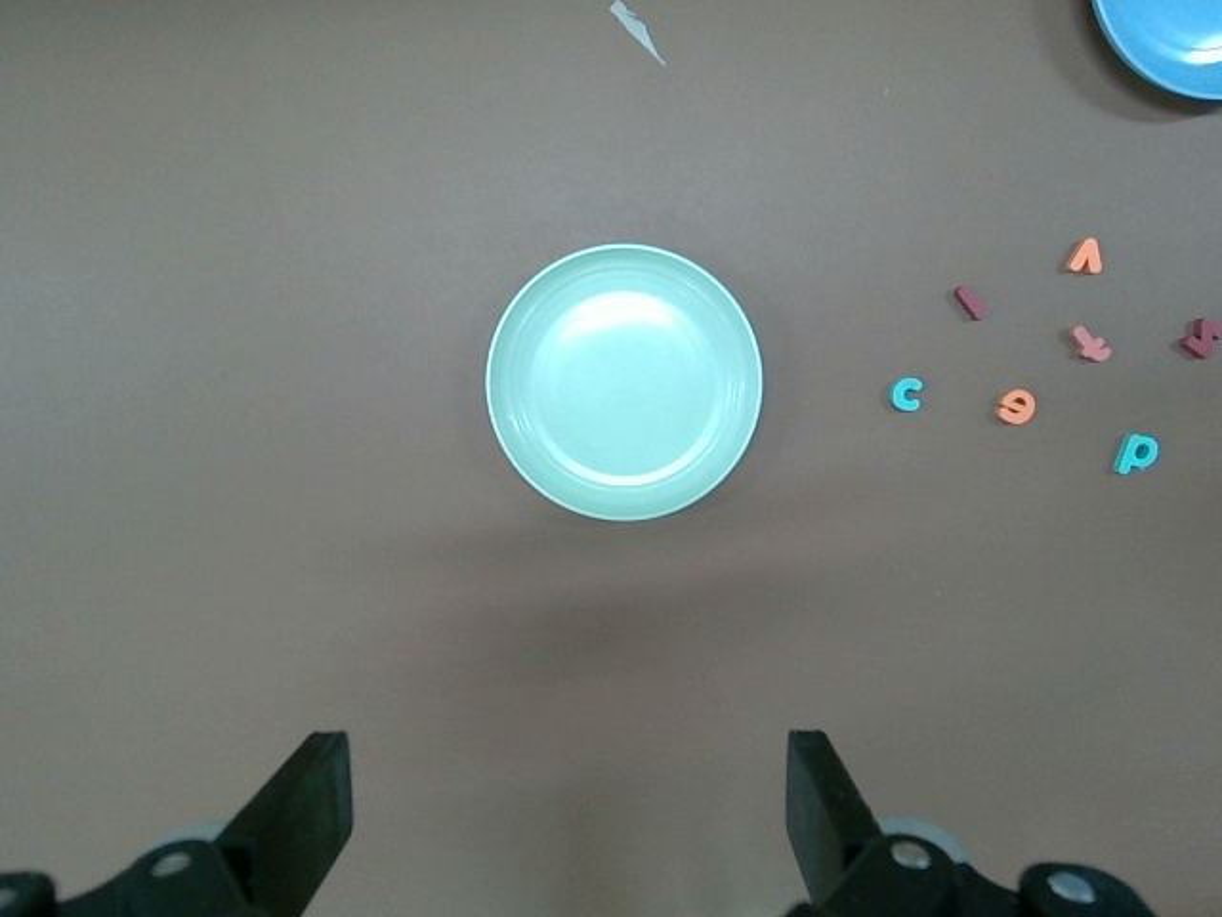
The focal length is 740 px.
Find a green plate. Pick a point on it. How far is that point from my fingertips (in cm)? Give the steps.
Where the fingertips would meet: at (570, 746), depth ~ 16.4 cm
Green plate: at (625, 377), depth ~ 54.9 cm
Ahead = object depth - fingertip depth = 54.9 - 16.4 = 38.5 cm
Right of the fingertips ~ 1.6 cm
Down from the fingertips ~ -12.9 cm
Total distance = sqrt(ahead**2 + right**2 + down**2) = sqrt(38.5**2 + 1.6**2 + (-12.9)**2) = 40.6 cm
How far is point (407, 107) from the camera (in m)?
0.526
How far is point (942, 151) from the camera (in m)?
0.528
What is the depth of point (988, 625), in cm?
58.5
